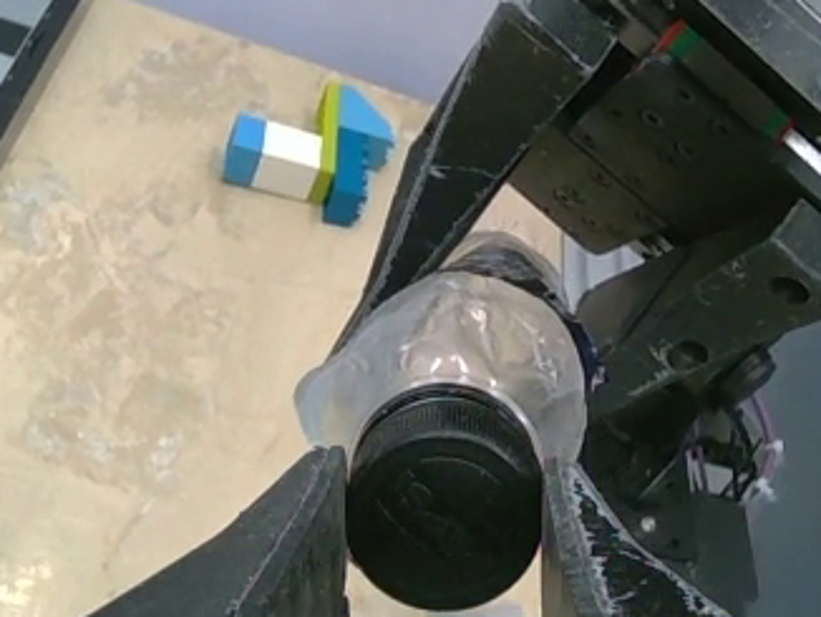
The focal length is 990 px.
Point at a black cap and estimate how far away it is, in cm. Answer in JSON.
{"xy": [444, 504], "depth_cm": 15.4}
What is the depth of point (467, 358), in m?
0.176
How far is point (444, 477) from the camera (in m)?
0.154
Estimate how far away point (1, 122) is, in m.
0.577
